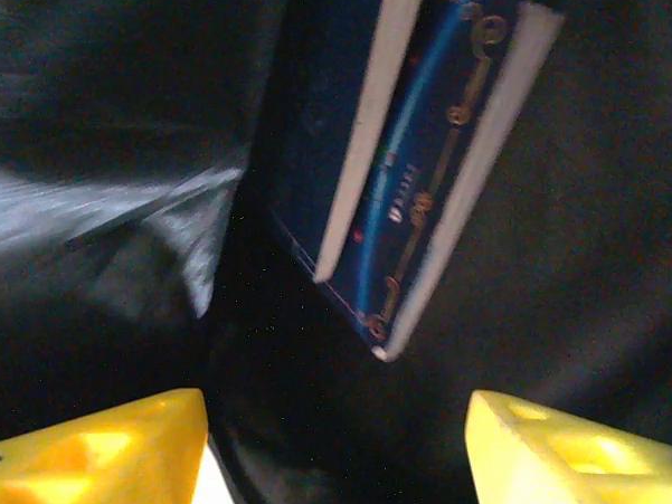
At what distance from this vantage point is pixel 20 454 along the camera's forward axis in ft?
0.212

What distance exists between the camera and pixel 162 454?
73 millimetres

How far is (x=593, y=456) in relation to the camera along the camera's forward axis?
2.83 inches

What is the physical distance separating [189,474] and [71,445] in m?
0.024

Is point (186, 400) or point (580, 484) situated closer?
point (580, 484)

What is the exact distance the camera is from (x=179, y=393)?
0.087m

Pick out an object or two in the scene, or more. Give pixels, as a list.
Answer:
- dark blue book (423, 154)

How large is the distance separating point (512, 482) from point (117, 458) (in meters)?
0.063

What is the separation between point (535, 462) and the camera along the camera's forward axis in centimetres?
6.5

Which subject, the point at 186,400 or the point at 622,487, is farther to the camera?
the point at 186,400

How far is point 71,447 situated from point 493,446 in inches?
2.88

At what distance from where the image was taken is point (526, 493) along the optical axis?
2.67 inches

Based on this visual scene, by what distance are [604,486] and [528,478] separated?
1.1 centimetres

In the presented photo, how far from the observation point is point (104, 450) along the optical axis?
0.235 ft

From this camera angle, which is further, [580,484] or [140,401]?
[140,401]

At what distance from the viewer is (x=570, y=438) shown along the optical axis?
0.071m

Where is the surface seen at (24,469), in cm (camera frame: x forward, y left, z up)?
(6.1, 4.4, -3.1)

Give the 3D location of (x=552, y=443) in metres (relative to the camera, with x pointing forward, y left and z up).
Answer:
(0.070, -0.035, -0.031)
